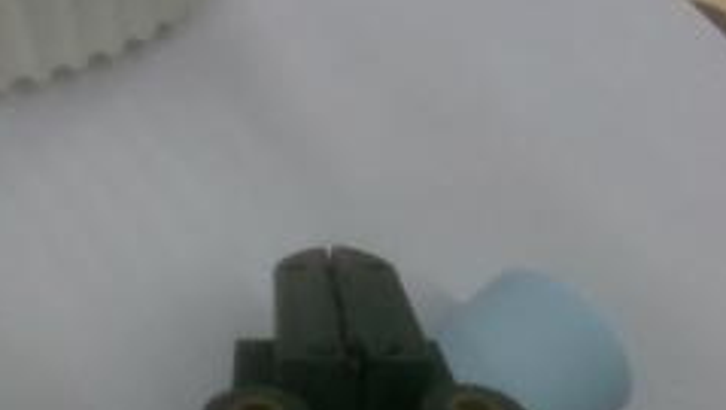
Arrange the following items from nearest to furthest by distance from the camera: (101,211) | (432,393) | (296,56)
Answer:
(432,393) < (101,211) < (296,56)

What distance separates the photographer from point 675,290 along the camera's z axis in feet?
0.526

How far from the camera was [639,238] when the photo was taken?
16.3 centimetres

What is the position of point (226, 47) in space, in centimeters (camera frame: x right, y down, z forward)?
(-3.1, -3.6, 15.0)

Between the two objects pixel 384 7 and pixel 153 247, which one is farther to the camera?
pixel 384 7

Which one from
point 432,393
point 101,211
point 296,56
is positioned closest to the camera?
point 432,393

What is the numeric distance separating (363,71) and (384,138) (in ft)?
0.058

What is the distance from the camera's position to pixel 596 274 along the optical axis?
155 mm

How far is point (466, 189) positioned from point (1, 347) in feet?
0.335

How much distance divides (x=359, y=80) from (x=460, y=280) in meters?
0.051

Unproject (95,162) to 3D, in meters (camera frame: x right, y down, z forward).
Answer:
(-0.054, -0.009, 0.129)

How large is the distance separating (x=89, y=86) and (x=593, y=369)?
0.113 m

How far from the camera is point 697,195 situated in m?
0.174

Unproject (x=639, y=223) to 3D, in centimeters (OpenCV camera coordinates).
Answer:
(6.4, 0.5, 16.5)

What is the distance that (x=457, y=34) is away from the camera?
17.1 cm

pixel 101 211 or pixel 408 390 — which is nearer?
pixel 408 390

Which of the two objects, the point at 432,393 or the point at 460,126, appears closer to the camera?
the point at 432,393

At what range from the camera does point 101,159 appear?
0.130 meters

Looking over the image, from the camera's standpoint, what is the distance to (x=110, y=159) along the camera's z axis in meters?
0.131

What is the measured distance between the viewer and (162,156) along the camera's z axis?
134 millimetres

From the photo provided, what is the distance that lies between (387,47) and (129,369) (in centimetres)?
9.6

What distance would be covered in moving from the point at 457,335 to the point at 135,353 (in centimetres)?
5.9

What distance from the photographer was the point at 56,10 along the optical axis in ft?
0.361
